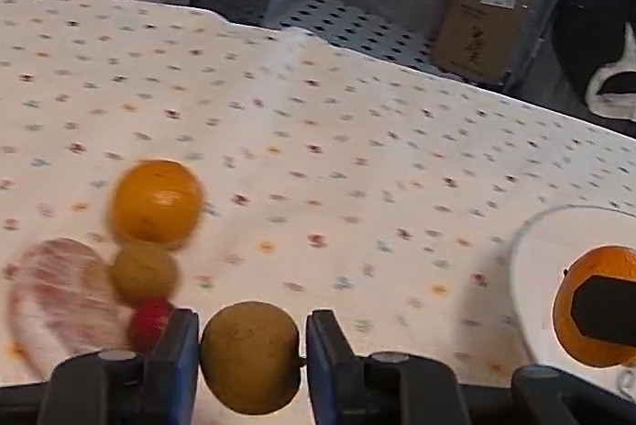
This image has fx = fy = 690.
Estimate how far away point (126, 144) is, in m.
0.350
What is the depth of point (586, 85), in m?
1.129
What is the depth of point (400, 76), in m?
0.508
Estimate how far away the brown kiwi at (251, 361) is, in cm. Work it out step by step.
Actual size ≈ 2.5 cm
Edge pixels: (243, 302), (259, 416)
Size in pixels = √((259 − 243)² + (416 − 302)²) = 115 px
Depth = focal length × actual size ÷ size in pixels = 690 × 2.5 ÷ 115 = 15.0 cm
